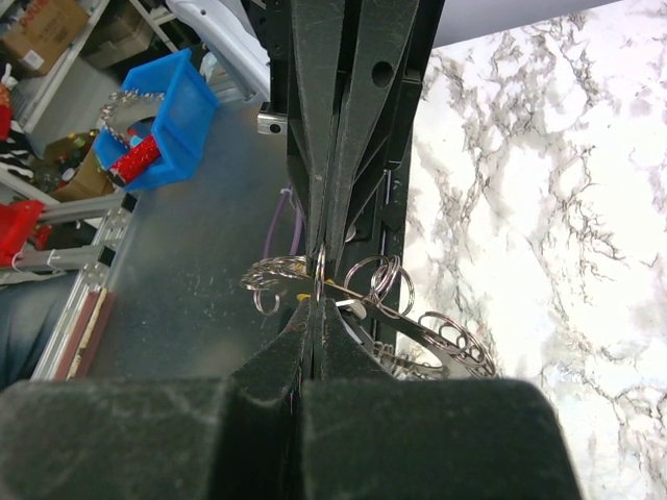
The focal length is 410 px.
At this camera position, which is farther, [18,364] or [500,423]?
[18,364]

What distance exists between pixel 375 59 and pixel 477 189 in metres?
0.393

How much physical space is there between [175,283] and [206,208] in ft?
0.457

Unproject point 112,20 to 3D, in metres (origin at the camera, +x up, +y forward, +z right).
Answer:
(1.257, 2.191, -1.215)

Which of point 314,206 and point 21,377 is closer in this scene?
point 314,206

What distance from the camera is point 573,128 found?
49.6cm

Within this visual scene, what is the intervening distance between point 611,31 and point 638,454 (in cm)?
51.8

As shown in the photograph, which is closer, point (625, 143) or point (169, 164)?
point (625, 143)

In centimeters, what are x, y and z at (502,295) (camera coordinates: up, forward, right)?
(-4.6, 43.9, 17.9)

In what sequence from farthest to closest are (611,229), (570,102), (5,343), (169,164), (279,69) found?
(5,343) > (169,164) > (570,102) > (611,229) > (279,69)

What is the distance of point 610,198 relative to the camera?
44.0 centimetres

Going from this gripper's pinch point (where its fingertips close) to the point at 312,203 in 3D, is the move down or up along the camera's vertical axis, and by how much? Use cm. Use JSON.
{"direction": "up", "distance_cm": 3.9}

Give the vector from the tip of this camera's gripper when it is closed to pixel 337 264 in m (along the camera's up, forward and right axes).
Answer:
(0.015, 0.017, 0.006)

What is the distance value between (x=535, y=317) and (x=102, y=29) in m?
2.709

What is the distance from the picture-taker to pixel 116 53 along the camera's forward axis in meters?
2.399

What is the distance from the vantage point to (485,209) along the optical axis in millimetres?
493

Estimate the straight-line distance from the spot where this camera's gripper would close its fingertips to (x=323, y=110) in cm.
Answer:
7.4

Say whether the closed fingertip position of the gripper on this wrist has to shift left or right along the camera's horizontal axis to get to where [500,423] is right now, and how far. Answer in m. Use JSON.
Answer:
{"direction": "right", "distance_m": 0.019}

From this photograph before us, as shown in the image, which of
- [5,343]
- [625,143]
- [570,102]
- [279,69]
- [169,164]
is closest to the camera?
[279,69]

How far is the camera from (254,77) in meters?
0.465

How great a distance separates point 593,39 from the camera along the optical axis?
545 millimetres

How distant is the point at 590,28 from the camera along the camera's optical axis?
0.556 m

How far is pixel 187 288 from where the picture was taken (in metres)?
0.632

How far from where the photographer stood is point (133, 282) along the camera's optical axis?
687 millimetres

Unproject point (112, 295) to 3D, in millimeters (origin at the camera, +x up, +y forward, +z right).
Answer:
(-74, 694, -383)

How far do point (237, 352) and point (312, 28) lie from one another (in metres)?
0.461

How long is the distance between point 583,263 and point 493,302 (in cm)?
9.9
